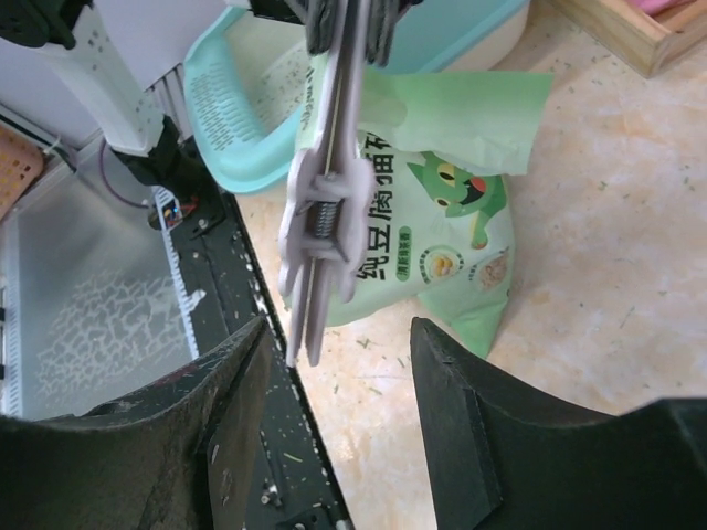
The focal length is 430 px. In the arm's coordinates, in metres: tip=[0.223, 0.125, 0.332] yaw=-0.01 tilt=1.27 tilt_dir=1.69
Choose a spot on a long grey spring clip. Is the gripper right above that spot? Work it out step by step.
Long grey spring clip: pixel (323, 242)
Where the gripper would land: (470, 398)
Gap right in the picture ~ 0.006 m (measured parallel to the ground, though from here the point appears left of the landing spot)
Gap up in the picture ~ 0.019 m
Picture right, in the arm's axes = (cos(yaw), sin(yaw)) = (cos(-0.01), sin(-0.01)) = (1.000, -0.010)
Picture up, in the arm's axes = (-sin(yaw), cos(yaw)) = (0.010, 1.000)
Move = gap right * picture right + gap up * picture up = 0.006 * (1.000, -0.010) + 0.019 * (0.010, 1.000) = (0.006, 0.019) m
New position = tip + move = (0.223, 0.125) + (0.006, 0.019) = (0.229, 0.144) m
Distance to move = sqrt(0.006**2 + 0.019**2) = 0.01992 m
Lined up (within 0.02 m)? 0.01992 < 0.02, so yes
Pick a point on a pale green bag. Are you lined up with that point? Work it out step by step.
Pale green bag: pixel (440, 137)
Where the gripper would land: (470, 398)
Gap right in the picture ~ 0.015 m (measured parallel to the ground, though from here the point appears left of the landing spot)
Gap up in the picture ~ 0.192 m
Picture right, in the arm's axes = (cos(yaw), sin(yaw)) = (cos(-0.01), sin(-0.01)) = (1.000, -0.010)
Picture up, in the arm's axes = (-sin(yaw), cos(yaw)) = (0.010, 1.000)
Move = gap right * picture right + gap up * picture up = 0.015 * (1.000, -0.010) + 0.192 * (0.010, 1.000) = (0.017, 0.192) m
New position = tip + move = (0.223, 0.125) + (0.017, 0.192) = (0.240, 0.317) m
Distance to move = sqrt(0.017**2 + 0.192**2) = 0.193 m
Lined up (within 0.02 m)? 0.193 >= 0.02, so no
